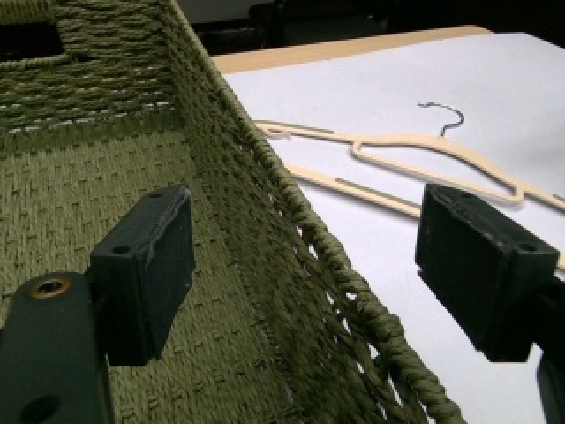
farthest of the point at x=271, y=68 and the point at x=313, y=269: The point at x=271, y=68
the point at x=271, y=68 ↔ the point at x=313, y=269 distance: 40.5 cm
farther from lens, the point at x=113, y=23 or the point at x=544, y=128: The point at x=544, y=128
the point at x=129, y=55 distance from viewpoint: 34.7 cm
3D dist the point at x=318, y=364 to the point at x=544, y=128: 42.6 cm
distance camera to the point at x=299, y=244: 14.9 cm
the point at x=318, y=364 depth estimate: 15.6 cm
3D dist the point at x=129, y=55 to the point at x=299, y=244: 29.0 cm
